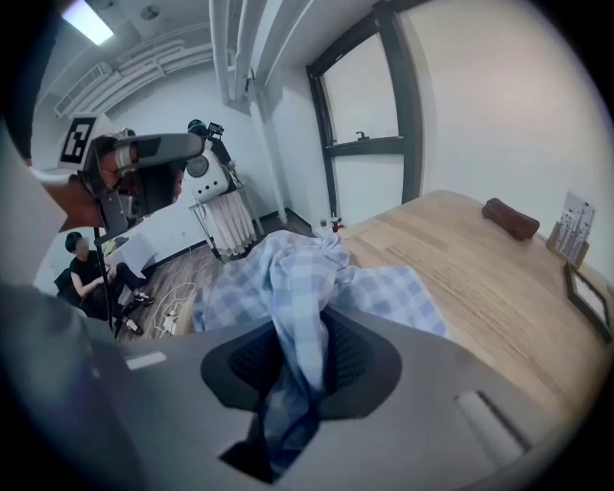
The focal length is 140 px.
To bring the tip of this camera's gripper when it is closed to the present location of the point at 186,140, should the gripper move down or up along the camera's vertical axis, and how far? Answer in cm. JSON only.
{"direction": "up", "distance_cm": 17.2}

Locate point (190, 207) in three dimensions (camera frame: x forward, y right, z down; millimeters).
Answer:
(1452, -1391, -445)

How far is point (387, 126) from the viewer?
70.5 cm

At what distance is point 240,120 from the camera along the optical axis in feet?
5.390

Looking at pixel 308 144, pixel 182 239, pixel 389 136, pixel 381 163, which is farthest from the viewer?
pixel 182 239

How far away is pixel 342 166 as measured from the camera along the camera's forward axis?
1278 mm

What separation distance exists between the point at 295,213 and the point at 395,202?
160.3 cm

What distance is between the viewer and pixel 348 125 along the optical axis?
979mm

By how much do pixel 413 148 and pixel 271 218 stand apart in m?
2.282

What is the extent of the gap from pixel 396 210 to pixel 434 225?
0.097 metres

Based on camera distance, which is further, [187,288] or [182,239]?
[182,239]

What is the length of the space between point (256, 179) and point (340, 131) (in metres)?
1.503

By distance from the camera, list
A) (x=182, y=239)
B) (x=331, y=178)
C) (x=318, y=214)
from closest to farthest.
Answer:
1. (x=331, y=178)
2. (x=318, y=214)
3. (x=182, y=239)

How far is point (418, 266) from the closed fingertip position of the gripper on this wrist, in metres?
0.171

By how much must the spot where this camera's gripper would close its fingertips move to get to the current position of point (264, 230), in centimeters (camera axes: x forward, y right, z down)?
(206.8, -62.9, -26.5)

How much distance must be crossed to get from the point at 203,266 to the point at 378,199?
2.129 m

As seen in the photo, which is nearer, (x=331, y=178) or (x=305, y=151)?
(x=305, y=151)

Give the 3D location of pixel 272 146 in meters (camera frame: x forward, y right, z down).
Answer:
(1.765, -0.455, -1.368)

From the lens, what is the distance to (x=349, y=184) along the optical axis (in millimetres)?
1300

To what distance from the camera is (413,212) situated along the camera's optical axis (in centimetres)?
28.6

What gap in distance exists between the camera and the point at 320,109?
1048mm

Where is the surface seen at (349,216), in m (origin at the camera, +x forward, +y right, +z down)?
(1.527, 0.480, -0.308)

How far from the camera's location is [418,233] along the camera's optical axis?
0.724 feet

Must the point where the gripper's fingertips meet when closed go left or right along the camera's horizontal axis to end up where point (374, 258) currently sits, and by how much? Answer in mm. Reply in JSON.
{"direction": "right", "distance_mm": 107}

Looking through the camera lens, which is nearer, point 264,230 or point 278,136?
point 278,136

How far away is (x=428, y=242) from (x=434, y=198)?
26.2cm

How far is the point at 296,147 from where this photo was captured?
126.8 cm
